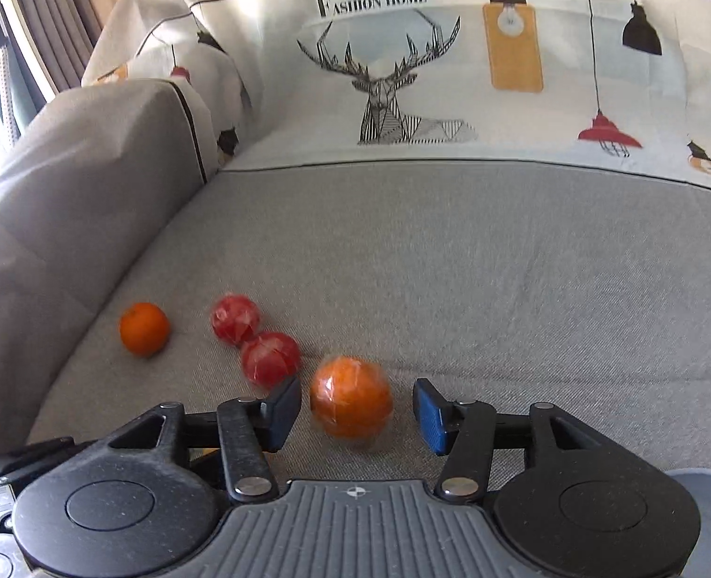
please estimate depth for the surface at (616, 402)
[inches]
5.5 inches
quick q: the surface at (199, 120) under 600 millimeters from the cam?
yes
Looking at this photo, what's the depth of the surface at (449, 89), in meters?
0.344 meters
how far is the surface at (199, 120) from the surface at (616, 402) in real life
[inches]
16.1 inches
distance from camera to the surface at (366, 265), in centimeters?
23.8 centimeters
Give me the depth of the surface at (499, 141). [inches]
12.1 inches
